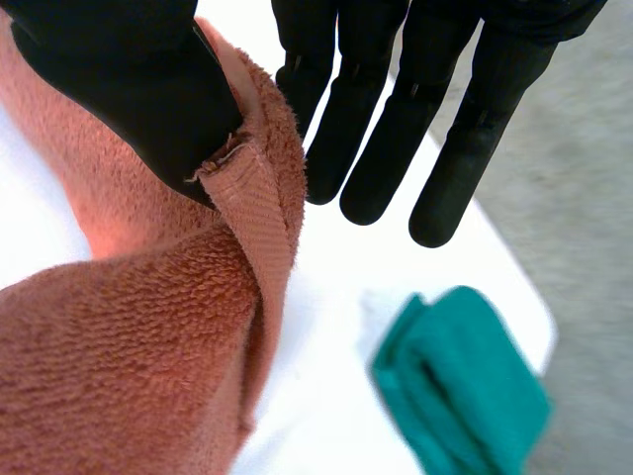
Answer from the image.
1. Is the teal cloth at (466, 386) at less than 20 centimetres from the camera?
nope
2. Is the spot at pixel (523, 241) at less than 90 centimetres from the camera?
yep
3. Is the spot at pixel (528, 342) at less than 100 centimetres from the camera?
yep
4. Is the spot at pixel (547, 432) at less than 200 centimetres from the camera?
yep
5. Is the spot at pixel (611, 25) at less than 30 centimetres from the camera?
nope
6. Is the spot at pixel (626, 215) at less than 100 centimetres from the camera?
yep
